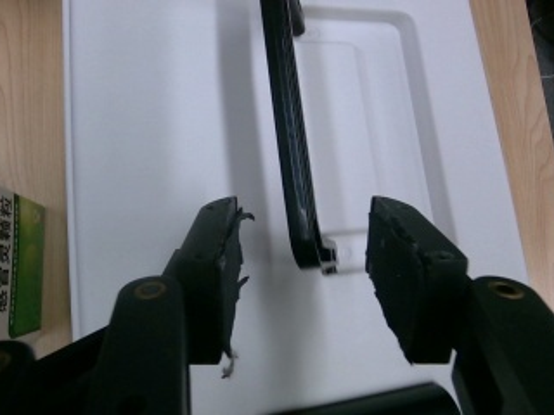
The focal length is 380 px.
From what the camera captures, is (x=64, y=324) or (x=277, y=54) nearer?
(x=277, y=54)

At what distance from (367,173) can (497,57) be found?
303mm

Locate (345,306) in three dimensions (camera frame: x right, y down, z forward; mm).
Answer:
(25, 36, 137)

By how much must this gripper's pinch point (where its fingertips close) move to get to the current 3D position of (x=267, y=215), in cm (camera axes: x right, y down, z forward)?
(-1.2, -0.4, 2.4)

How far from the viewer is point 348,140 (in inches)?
5.98

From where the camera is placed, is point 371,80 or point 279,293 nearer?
point 279,293

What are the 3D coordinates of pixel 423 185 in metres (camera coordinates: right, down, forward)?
(0.062, -0.009, 0.160)

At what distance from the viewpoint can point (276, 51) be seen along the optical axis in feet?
0.43

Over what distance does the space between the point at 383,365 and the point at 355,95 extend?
0.11 m

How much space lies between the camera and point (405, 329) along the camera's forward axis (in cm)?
7.7

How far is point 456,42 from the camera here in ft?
0.56

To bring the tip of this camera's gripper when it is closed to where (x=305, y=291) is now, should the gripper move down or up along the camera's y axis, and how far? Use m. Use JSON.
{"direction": "down", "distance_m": 0.024}

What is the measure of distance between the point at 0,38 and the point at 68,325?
20.8cm

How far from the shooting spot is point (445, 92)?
0.17 m

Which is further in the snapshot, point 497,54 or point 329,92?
point 497,54

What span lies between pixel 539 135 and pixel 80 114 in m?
0.39

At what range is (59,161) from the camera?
0.26 metres

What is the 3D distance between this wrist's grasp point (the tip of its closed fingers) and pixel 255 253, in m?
0.03

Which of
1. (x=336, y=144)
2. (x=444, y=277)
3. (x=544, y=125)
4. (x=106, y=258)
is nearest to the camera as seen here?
(x=444, y=277)

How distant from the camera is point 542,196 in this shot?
13.56 inches

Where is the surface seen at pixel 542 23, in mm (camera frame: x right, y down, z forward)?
(859, -596, 1211)

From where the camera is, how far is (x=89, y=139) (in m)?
0.13

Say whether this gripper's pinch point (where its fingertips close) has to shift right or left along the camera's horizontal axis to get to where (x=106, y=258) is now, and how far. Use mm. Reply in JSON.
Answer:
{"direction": "left", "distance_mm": 63}

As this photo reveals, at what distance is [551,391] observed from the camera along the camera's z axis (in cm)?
4.8

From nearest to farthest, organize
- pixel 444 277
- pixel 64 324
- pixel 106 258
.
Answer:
pixel 444 277, pixel 106 258, pixel 64 324

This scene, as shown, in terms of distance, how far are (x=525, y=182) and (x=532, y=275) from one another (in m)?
0.08

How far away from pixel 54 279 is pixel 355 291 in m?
0.21
